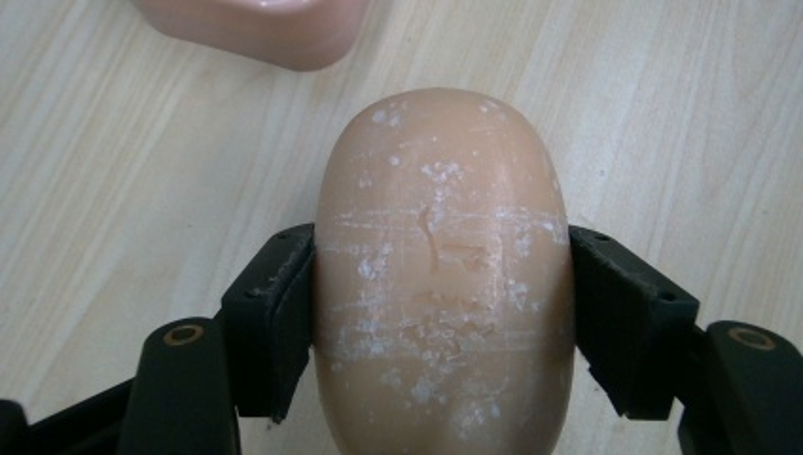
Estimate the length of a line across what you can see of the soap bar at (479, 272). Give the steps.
Physical size: about 5.1 cm
Endpoints: (315, 272), (571, 272)
Apparent size = 571 - 315 = 256 px
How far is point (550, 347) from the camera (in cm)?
7.6
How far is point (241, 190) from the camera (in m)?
0.147
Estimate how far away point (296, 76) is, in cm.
15.2
